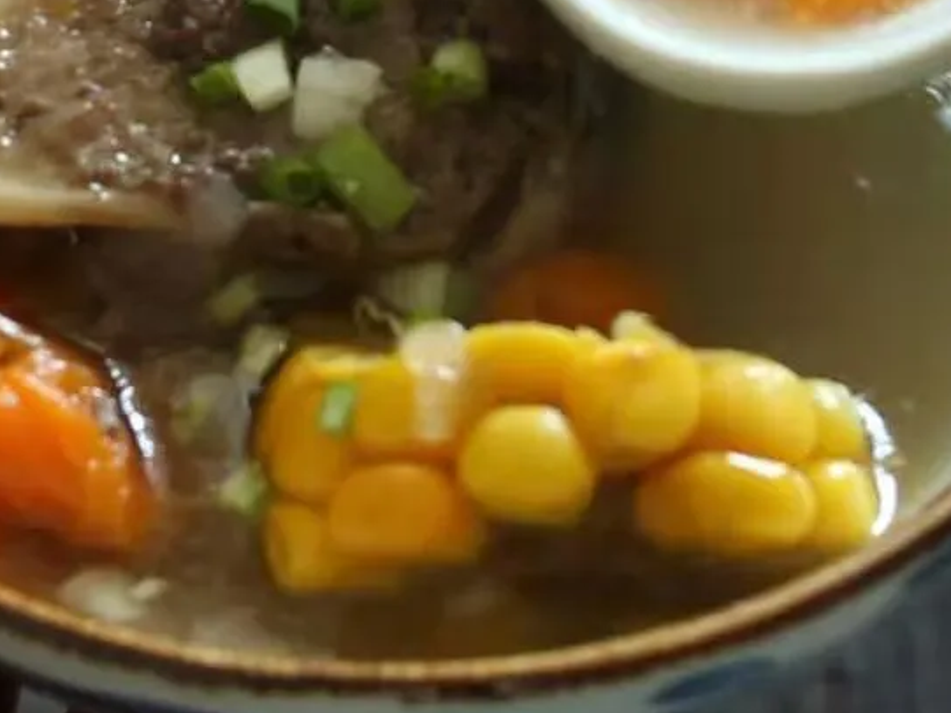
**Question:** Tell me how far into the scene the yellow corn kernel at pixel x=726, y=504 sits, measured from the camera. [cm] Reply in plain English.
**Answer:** The distance between the lens and the yellow corn kernel at pixel x=726, y=504 is 25 centimetres.

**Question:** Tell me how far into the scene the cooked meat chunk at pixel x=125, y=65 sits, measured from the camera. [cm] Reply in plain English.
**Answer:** The distance between the lens and the cooked meat chunk at pixel x=125, y=65 is 28 centimetres.

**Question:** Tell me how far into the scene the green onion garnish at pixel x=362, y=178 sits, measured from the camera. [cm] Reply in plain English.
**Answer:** The distance between the lens and the green onion garnish at pixel x=362, y=178 is 27 centimetres.

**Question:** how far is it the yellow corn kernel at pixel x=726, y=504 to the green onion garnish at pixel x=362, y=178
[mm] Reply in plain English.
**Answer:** Measured in 3D, the distance from the yellow corn kernel at pixel x=726, y=504 to the green onion garnish at pixel x=362, y=178 is 41 millimetres.

